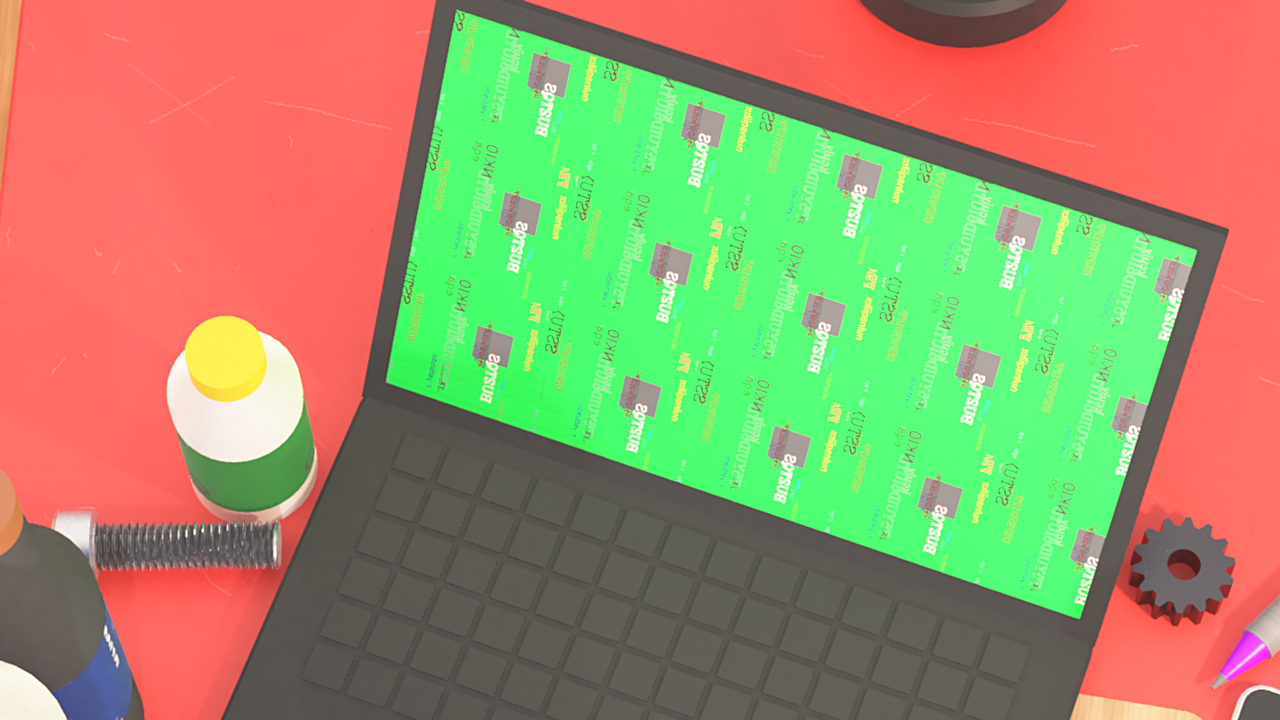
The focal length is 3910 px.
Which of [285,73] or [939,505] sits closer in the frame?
[939,505]

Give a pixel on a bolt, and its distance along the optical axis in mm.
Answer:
[170, 543], 1542 mm

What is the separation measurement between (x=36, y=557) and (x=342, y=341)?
264 mm

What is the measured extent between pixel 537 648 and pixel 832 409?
14.9cm

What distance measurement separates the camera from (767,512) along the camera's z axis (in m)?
1.548

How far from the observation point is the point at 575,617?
5.044ft

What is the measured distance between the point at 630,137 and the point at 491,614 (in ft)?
0.656

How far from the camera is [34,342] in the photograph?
1605mm

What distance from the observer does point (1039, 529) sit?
151.3 cm

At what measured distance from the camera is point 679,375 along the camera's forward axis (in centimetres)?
152.9

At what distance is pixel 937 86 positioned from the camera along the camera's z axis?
164.9 centimetres

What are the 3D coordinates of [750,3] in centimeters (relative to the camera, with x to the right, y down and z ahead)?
(4.7, -15.2, 166.7)

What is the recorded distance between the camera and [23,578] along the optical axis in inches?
53.66

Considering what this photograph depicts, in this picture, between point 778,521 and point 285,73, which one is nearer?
point 778,521

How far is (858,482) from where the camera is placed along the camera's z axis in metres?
1.528

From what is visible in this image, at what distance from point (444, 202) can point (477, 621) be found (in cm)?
16.5

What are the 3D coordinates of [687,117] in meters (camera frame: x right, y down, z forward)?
(0.018, -0.091, 1.473)
